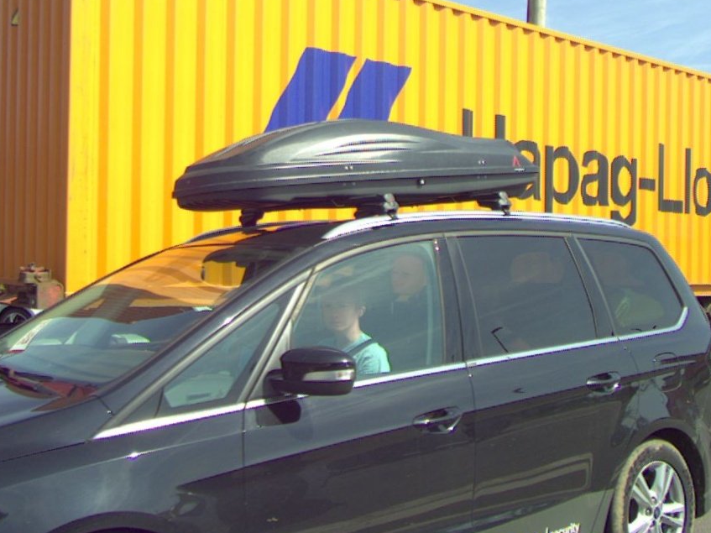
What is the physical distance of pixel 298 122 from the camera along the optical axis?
280 inches

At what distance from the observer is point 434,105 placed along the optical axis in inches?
326

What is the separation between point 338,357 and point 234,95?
3134 millimetres

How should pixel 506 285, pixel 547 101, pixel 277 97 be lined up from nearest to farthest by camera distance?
pixel 506 285 → pixel 277 97 → pixel 547 101

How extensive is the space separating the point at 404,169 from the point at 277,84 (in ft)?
11.0

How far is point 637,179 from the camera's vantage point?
34.9ft

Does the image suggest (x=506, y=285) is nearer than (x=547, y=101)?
Yes

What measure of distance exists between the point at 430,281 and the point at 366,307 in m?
0.63

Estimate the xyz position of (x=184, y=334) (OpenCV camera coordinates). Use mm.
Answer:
(-914, 351, 4342)

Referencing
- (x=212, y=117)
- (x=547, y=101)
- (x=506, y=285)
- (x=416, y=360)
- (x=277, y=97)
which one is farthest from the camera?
(x=547, y=101)

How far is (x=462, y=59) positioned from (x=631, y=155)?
3.16 m

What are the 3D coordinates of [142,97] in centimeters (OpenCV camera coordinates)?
(-164, -125, 620)

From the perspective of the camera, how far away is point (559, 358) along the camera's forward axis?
3.81m

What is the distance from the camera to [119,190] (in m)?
6.48

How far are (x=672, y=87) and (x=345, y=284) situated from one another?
28.8 feet

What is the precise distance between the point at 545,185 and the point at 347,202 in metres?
1.28

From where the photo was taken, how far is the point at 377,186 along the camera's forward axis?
3.80m

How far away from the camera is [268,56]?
6849mm

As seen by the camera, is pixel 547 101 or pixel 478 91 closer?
pixel 478 91

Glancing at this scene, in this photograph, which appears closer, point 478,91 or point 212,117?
point 212,117

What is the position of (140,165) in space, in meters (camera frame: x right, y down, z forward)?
(-1.66, -0.75, 6.22)

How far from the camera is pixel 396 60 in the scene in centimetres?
795

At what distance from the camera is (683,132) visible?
454 inches
